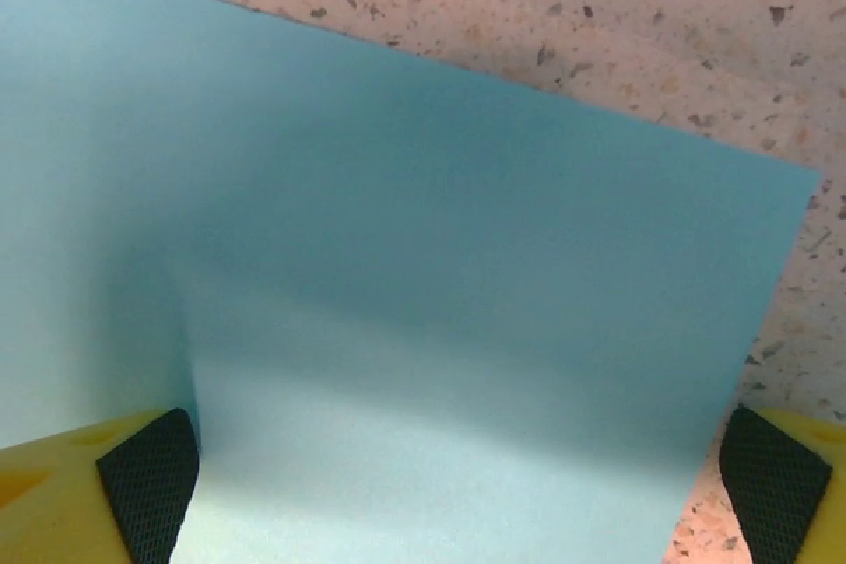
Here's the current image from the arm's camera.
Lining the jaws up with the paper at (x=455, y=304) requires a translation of 0mm left and 22mm up.
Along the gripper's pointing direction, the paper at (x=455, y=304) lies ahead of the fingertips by 8mm.
